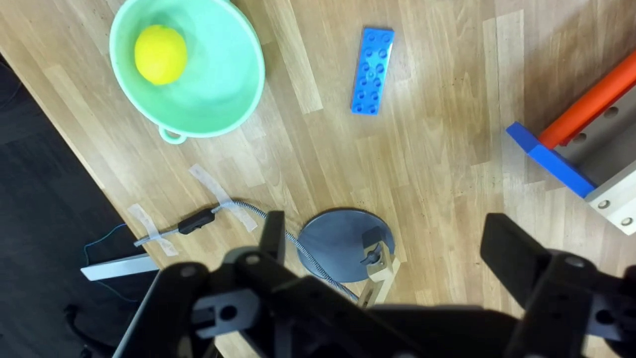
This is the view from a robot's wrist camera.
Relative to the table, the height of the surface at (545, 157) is 9.7 centimeters.
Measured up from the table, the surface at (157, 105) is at 3.4 centimeters.
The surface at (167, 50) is 3.6 centimeters above the table.
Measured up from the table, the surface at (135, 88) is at 4.1 centimeters.
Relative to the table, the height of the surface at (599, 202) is 12.9 centimeters.
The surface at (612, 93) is 5.3 centimeters above the table.
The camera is 42.1 centimeters above the table.
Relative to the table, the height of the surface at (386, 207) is 0.0 centimeters.
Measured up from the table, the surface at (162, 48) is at 3.8 centimeters.
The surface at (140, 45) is 3.8 centimeters above the table.
